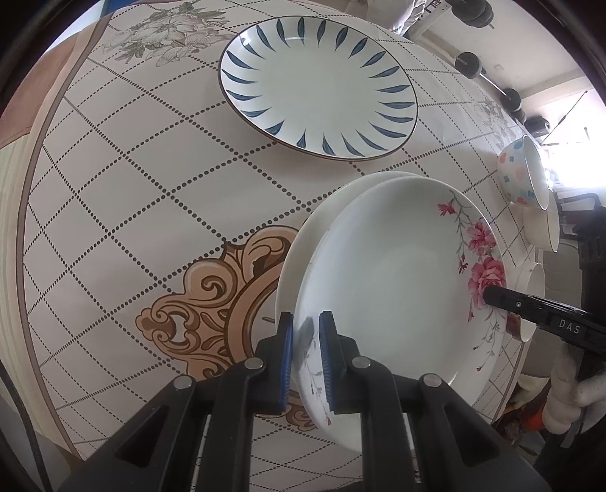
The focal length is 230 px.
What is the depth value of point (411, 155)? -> 20.0 cm
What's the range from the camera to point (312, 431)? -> 18.5 cm
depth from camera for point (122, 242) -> 14.2 cm
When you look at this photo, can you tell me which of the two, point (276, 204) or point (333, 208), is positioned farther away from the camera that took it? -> Point (276, 204)
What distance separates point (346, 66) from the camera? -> 18.1 cm
